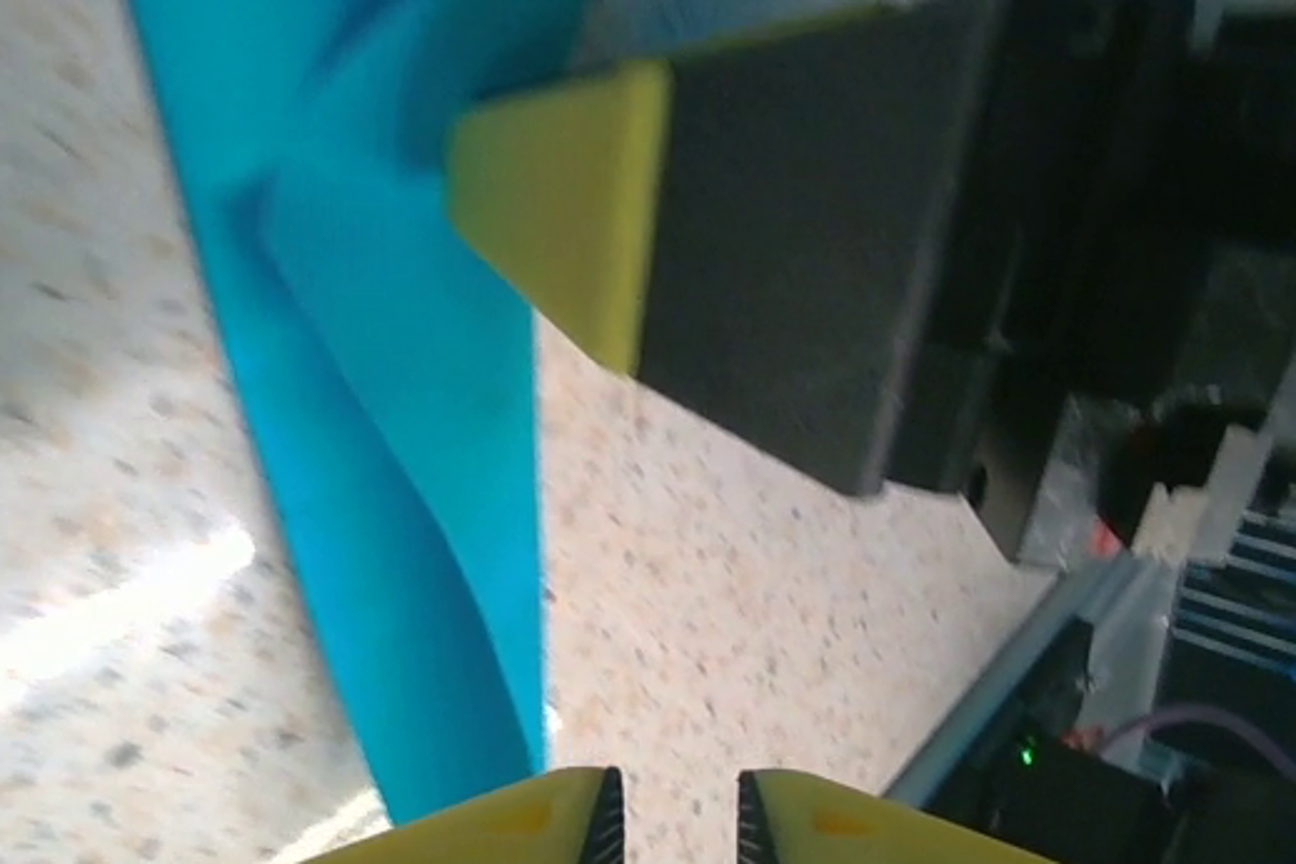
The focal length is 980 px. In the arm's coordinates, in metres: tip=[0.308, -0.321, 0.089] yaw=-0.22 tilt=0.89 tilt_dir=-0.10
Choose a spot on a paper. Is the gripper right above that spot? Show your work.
Paper: at (378, 433)
Spot straight below the gripper: (267, 572)
Error right in the picture ≈ 0.019 m
Error up in the picture ≈ 0.017 m
Picture right, in the arm's axes = (cos(yaw), sin(yaw)) = (cos(-0.22), sin(-0.22)) = (0.976, -0.218)
Picture up, in the arm's axes = (-sin(yaw), cos(yaw)) = (0.218, 0.976)
Move = error right * picture right + error up * picture up = 0.019 * (0.976, -0.218) + 0.017 * (0.218, 0.976) = (0.022, 0.012) m
Target = tip + move = (0.308, -0.321) + (0.022, 0.012) = (0.330, -0.309) m
Distance to move = sqrt(0.022^2 + 0.012^2) = 0.025 m
Lined up (within 0.02 m)? 0.025 >= 0.02, so no
